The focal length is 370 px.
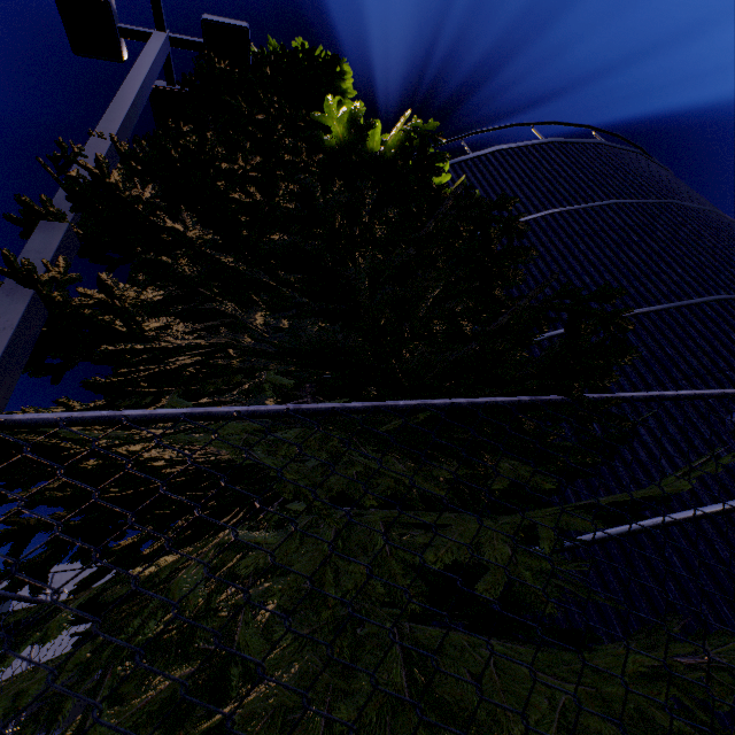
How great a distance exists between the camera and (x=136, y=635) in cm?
169

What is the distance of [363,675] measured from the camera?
1.60 m

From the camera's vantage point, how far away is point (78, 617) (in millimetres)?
3053

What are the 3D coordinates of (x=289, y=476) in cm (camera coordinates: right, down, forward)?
(-35, 49, 166)

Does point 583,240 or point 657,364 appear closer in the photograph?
point 657,364

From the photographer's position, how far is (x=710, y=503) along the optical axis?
458 centimetres

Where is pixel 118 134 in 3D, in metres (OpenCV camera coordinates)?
(-2.31, -2.16, 3.41)

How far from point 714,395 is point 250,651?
268 cm

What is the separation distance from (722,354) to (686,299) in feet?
3.94

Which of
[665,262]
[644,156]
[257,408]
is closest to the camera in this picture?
[257,408]

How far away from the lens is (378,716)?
1397 millimetres

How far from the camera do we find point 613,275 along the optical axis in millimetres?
6820

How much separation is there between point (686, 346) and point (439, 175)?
18.0 feet

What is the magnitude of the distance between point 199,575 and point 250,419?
1.58 meters

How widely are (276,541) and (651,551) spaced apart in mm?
4707

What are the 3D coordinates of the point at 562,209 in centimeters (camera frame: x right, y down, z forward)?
(426, -345, 804)

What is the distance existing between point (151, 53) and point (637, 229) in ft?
29.1

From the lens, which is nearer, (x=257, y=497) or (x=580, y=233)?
(x=257, y=497)

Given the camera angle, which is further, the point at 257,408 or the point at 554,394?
the point at 554,394

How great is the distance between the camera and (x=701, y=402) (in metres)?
5.25

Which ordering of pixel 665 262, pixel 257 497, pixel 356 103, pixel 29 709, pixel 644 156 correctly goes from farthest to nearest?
pixel 29 709 > pixel 644 156 > pixel 665 262 > pixel 356 103 > pixel 257 497

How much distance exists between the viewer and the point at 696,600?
163 inches

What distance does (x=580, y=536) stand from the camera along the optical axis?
4801mm
